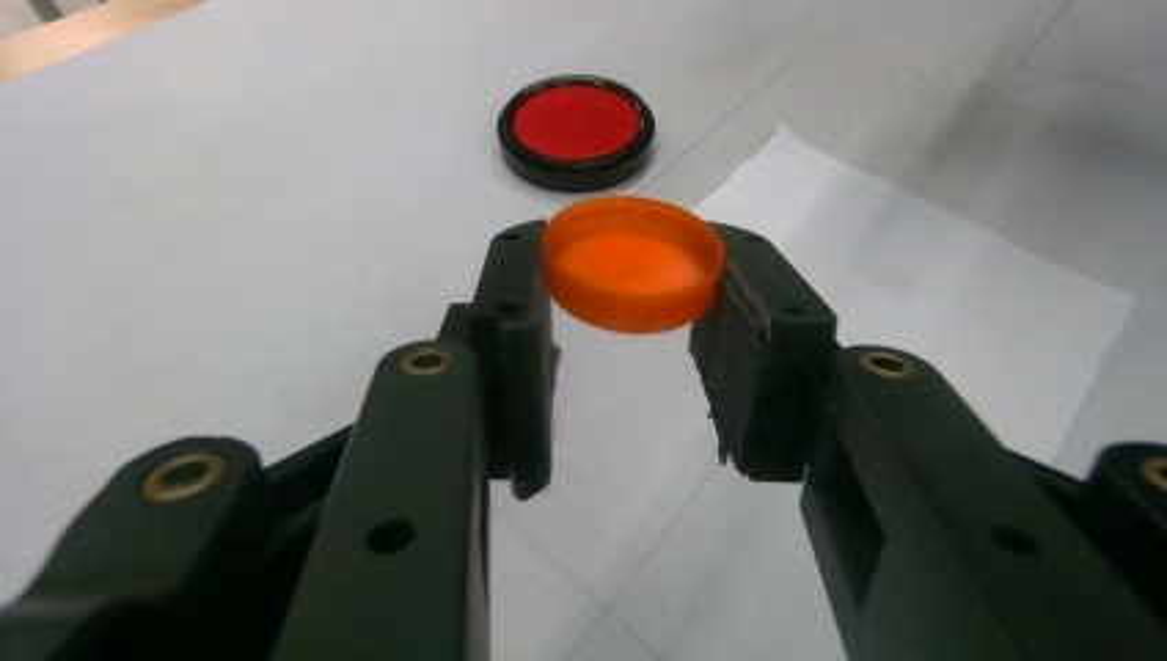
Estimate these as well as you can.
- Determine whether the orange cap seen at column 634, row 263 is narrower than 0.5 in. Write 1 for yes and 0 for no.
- 0
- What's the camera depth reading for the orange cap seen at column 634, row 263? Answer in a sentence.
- In camera coordinates, the orange cap seen at column 634, row 263 has a depth of 4.1 in.
